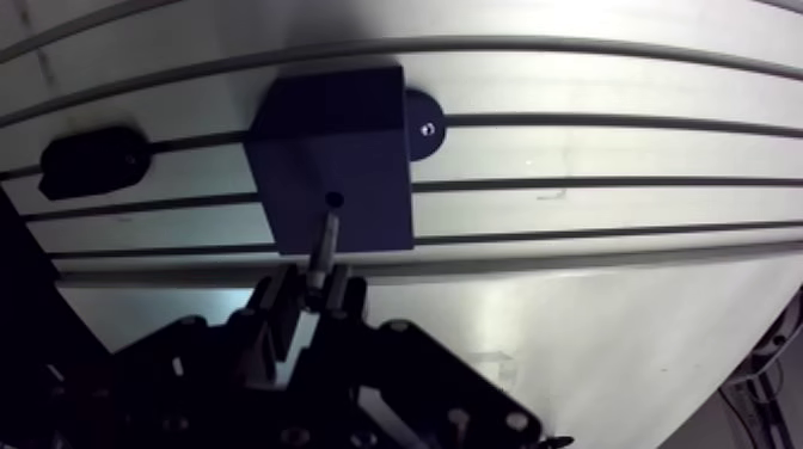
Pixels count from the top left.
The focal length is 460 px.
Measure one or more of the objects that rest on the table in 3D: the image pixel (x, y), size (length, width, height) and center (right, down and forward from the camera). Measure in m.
1. black plastic part: [105, 160], [0.098, 0.039, 0.031], [-0.220, -0.044, 0.267] m

